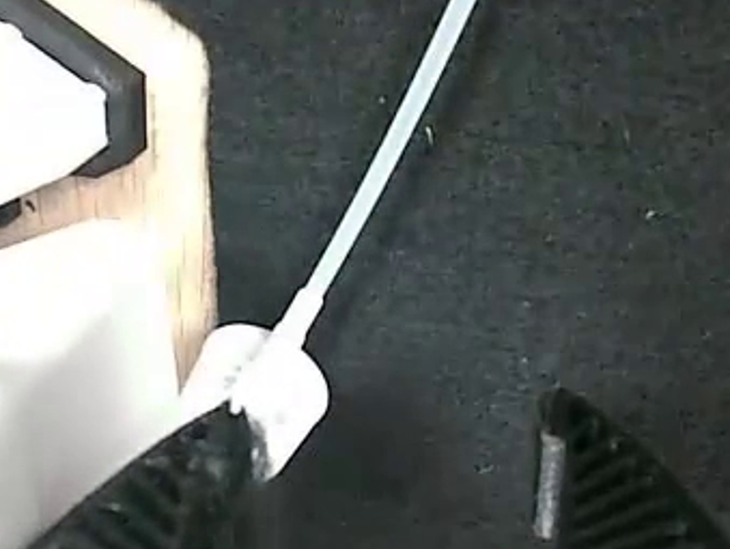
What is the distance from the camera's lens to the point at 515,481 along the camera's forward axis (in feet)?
0.572

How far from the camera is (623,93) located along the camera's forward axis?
14.3cm

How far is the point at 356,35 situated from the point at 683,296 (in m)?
0.065

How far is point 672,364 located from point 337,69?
0.235 ft

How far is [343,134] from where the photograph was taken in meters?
0.154

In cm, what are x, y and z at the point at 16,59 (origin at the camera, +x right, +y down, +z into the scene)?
(-5.4, -3.3, 15.2)

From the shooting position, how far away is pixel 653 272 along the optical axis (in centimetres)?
15.3

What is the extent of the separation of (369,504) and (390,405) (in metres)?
0.023

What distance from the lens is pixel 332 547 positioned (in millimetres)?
188

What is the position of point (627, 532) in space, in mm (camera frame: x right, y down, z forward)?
(27, 27, 101)

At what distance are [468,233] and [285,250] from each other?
3.1 cm

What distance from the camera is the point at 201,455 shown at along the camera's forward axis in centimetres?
11.8

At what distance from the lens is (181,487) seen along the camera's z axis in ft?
0.367

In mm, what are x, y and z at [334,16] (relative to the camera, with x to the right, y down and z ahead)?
(-5, -38, 146)

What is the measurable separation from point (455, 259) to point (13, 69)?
7.5 centimetres

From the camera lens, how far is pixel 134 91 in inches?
6.08

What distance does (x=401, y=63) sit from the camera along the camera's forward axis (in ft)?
0.483

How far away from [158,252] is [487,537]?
0.080 metres
